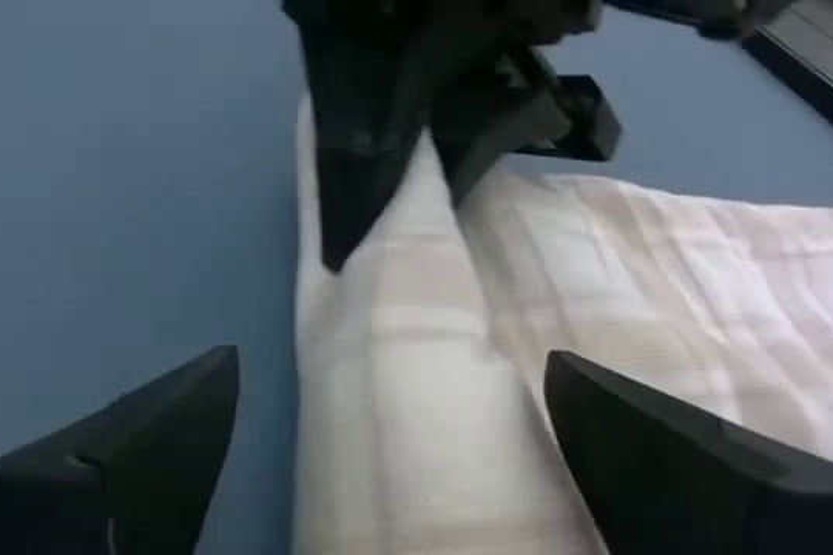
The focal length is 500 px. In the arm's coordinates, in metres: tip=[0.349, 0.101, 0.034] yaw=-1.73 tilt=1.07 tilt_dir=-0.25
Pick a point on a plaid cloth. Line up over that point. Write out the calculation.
Plaid cloth: at (667, 284)
Going straight down, the gripper lands at: (354, 451)
Error right in the picture: about 0.132 m
Error up in the picture: about 0.076 m
Picture right, in the arm's axes = (cos(yaw), sin(yaw)) = (cos(-1.73), sin(-1.73)) = (-0.159, -0.987)
Picture up, in the arm's axes = (-sin(yaw), cos(yaw)) = (0.987, -0.159)
Move = error right * picture right + error up * picture up = 0.132 * (-0.159, -0.987) + 0.076 * (0.987, -0.159) = (0.054, -0.142) m
New position = tip + move = (0.349, 0.101) + (0.054, -0.142) = (0.403, -0.041) m
Distance to move = sqrt(0.054^2 + (-0.142)^2) = 0.152 m
Lined up before moving (within 0.02 m)? 0.152 >= 0.02, so no
